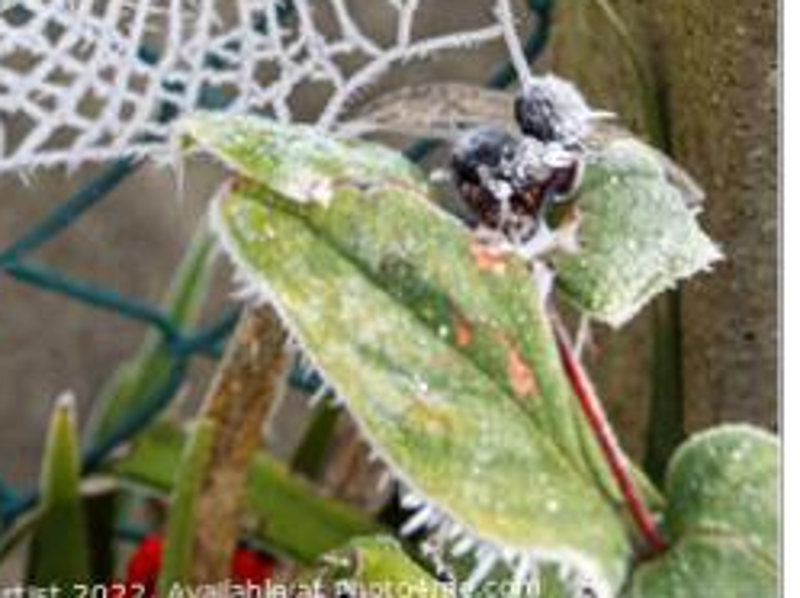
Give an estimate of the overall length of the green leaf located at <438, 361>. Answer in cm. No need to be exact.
~7cm
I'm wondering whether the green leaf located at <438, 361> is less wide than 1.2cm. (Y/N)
N
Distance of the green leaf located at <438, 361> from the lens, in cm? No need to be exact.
~54cm
